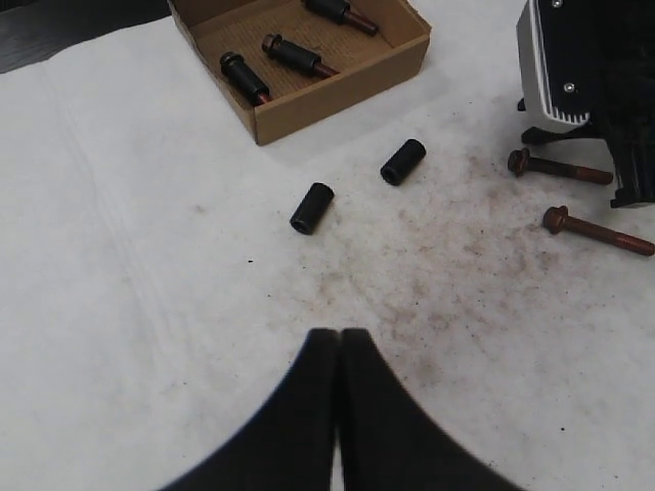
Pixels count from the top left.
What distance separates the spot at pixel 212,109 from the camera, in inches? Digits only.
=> 15.6
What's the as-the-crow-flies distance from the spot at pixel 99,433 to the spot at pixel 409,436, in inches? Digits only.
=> 10.4
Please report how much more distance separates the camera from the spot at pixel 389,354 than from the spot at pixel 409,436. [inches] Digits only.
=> 9.3
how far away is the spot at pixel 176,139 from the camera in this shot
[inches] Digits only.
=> 15.0
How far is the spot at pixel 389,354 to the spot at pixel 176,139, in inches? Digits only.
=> 8.7
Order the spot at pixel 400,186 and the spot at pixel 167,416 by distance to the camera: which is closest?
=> spot at pixel 167,416
